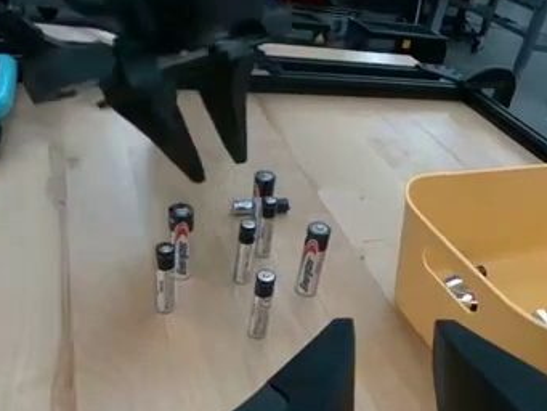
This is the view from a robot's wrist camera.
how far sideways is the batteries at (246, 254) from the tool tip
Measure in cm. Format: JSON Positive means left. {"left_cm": 7.2}
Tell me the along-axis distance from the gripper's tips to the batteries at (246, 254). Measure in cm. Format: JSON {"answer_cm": 19.8}
